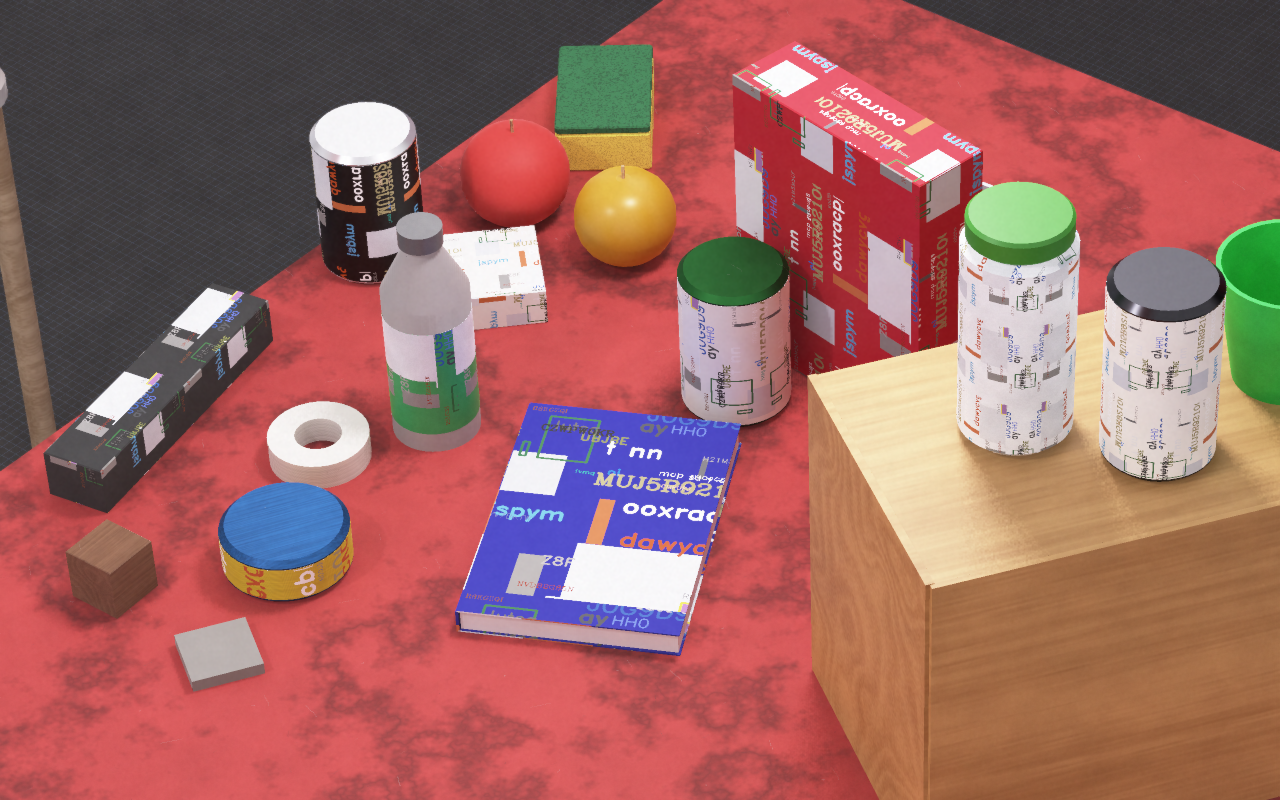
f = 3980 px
The estimated distance from the can at 734,330 to the bottle at 429,340 is 0.2 m.
The depth of point 211,386 is 2.7 m.
In this image, the depth of the bottle at 429,340 is roughly 2.6 m.
Point 1101,746 appears at a camera distance of 2.3 m.
distance from point 756,374 to point 1101,746 is roughly 0.4 m
